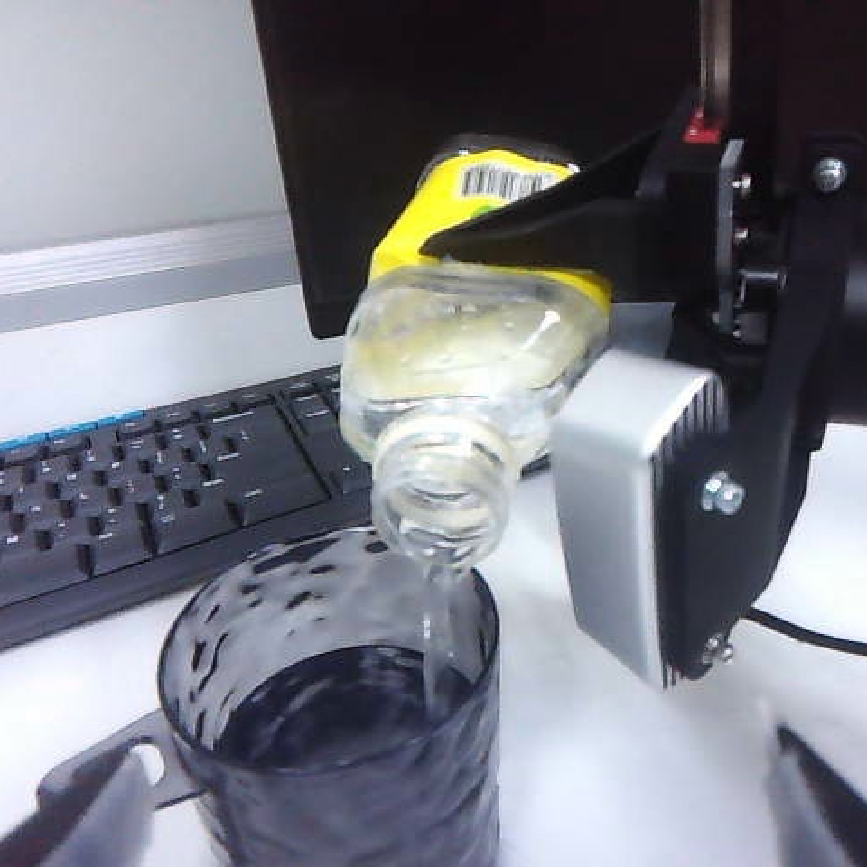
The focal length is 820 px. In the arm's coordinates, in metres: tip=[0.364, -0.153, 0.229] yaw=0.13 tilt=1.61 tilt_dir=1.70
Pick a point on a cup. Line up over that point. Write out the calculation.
Cup: at (338, 725)
Where the gripper would land: below the image
Gap right in the image ≈ -0.049 m
Gap up in the image ≈ 0.105 m
Image right, in the arm's axes = (cos(yaw), sin(yaw)) = (cos(0.13), sin(0.13)) = (0.992, 0.130)
Image up, in the arm's axes = (-sin(yaw), cos(yaw)) = (-0.130, 0.992)
Move = gap right × image right + gap up × image up = -0.049 × (0.992, 0.130) + 0.105 × (-0.130, 0.992) = (-0.062, 0.098) m
Goal = tip + move = (0.364, -0.153) + (-0.062, 0.098) = (0.302, -0.055) m
Distance to move = √((-0.062)² + 0.098²) = 0.116 m
Lined up already (within 0.02 m)? 0.116 ≥ 0.02, so no
